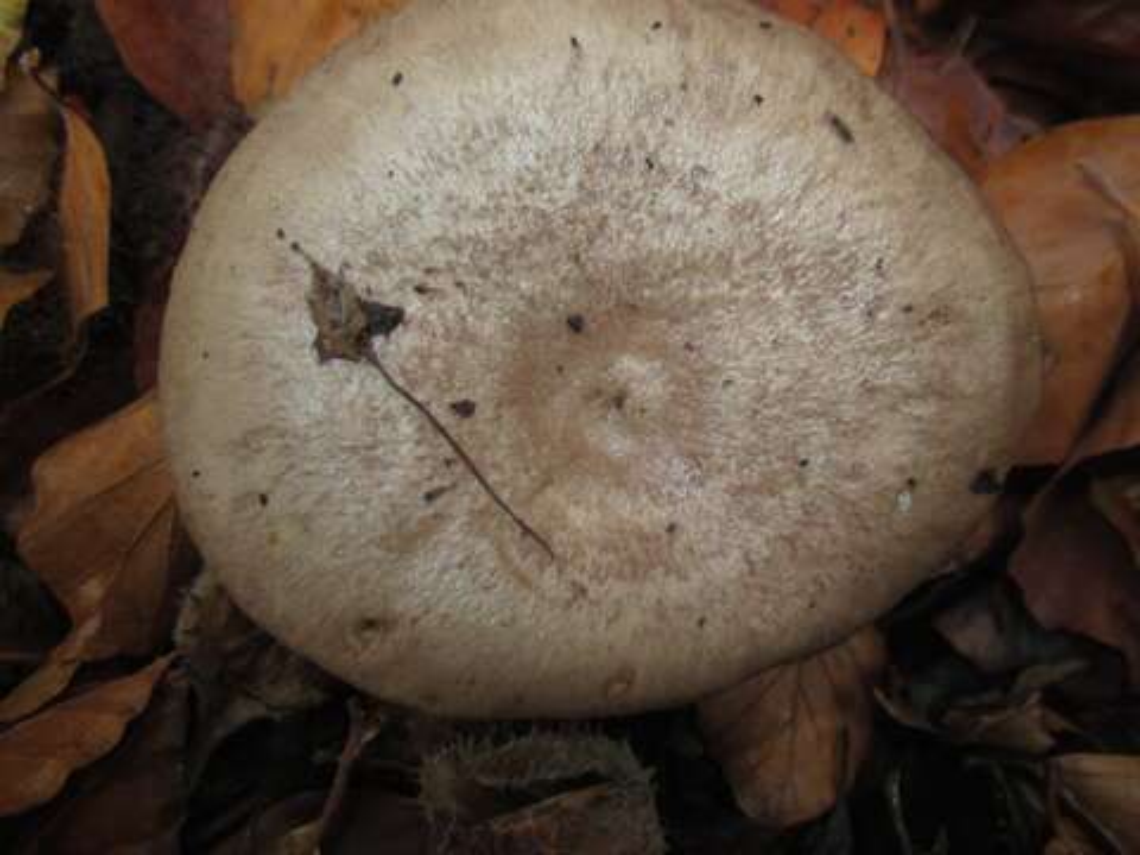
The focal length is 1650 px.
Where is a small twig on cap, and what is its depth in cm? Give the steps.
Location: (357, 347)
Edges: (290, 245), (552, 559)
Size in the image = √((552 - 290)² + (559 - 245)²) = 409 px
Real size ≈ 4.0 cm
Depth = focal length × real size / size in the image = 1650 × 4.0 / 409 = 16.1 cm
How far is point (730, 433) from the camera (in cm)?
16.8
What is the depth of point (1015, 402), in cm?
17.4
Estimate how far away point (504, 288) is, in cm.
16.6
